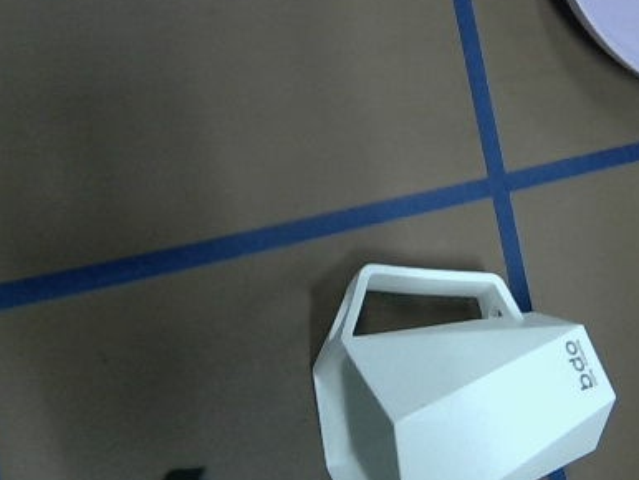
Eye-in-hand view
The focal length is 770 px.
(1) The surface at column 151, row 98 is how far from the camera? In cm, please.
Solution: Approximately 31.6 cm.
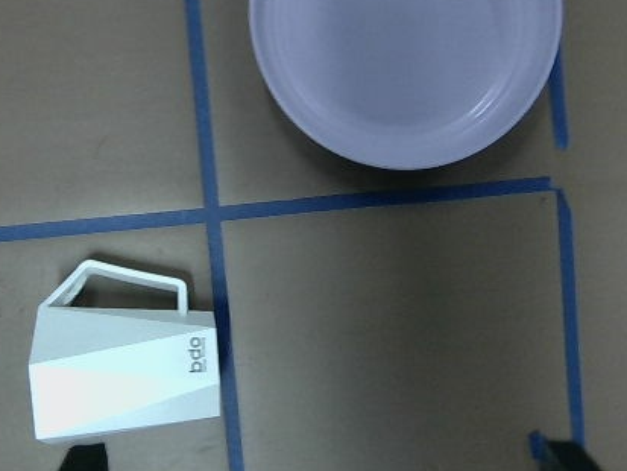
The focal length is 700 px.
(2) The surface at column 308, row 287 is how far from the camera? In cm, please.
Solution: Approximately 48.0 cm.
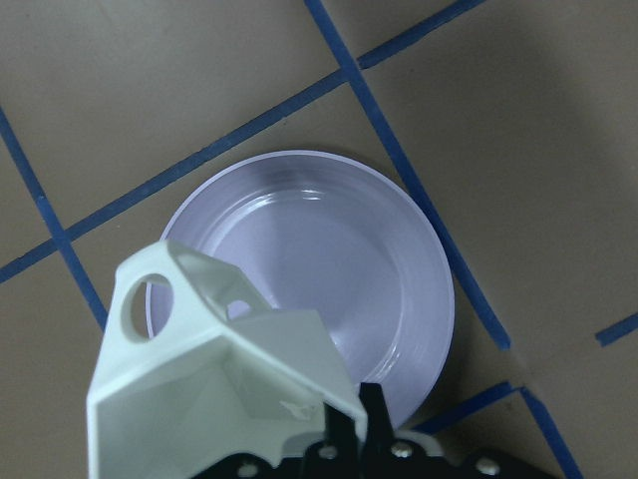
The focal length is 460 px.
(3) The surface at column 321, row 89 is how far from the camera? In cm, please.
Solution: Approximately 31.5 cm.
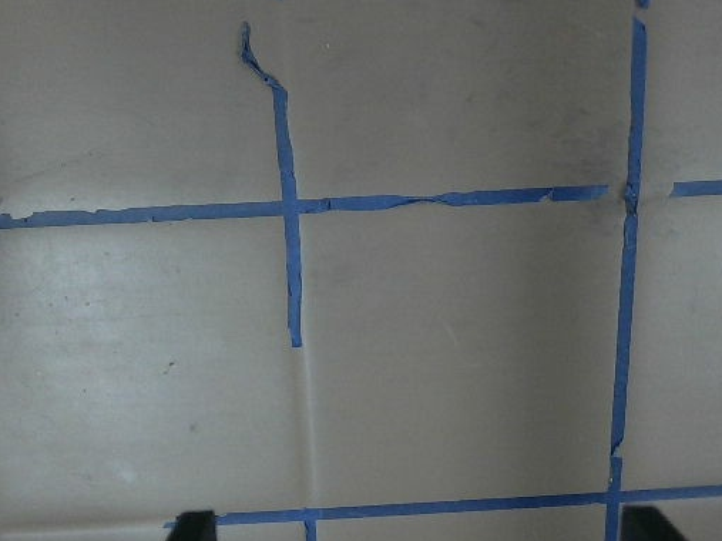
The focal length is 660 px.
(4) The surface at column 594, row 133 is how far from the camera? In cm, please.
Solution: Approximately 44.6 cm.
